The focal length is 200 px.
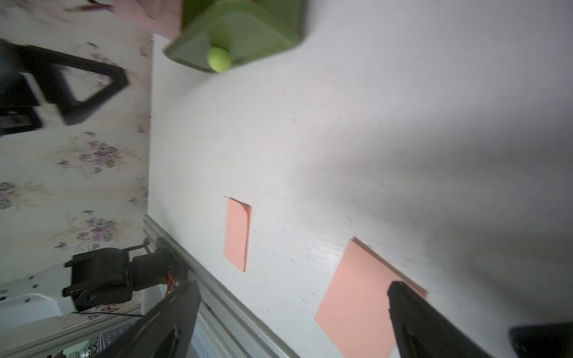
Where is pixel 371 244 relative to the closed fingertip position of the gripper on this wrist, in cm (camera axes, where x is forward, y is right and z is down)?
(4.5, 5.7, -0.7)

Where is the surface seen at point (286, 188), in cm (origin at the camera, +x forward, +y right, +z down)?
(19.9, -0.2, 1.0)

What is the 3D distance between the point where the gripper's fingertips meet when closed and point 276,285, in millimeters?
124

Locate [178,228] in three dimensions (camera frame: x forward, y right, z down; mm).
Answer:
(422, -231, 100)

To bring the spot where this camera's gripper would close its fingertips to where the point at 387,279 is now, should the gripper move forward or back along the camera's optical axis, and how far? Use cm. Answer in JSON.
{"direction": "forward", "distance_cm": 3.7}

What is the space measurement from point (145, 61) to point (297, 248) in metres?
0.765

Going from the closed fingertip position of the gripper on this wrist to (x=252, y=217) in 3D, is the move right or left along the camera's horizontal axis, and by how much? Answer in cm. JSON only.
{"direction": "left", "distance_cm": 4.4}

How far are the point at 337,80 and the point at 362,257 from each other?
0.128 m

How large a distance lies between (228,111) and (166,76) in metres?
0.344

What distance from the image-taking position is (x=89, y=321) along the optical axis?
583 mm

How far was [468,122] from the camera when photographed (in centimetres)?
10.6

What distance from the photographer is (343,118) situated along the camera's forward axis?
0.156m

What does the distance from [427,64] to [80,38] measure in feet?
2.694

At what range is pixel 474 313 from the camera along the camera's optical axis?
4.05 inches

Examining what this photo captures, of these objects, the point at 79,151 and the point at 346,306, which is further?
the point at 79,151

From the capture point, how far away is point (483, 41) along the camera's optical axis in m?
0.102

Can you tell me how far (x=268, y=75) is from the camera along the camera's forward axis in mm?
221

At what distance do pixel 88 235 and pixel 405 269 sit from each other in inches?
31.39

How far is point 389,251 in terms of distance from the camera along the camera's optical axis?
13.2cm

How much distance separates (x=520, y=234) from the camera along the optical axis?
0.093 m

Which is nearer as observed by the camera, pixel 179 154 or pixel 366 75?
pixel 366 75

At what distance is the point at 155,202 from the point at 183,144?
0.833 ft

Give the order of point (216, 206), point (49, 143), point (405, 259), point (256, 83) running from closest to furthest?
point (405, 259), point (256, 83), point (216, 206), point (49, 143)

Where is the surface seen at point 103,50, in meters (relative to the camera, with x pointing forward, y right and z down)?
(0.572, -0.528, -0.339)

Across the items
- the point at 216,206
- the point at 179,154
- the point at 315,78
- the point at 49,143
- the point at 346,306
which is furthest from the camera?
the point at 49,143

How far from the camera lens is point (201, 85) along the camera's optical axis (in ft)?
1.141

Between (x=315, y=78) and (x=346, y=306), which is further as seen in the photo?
(x=315, y=78)
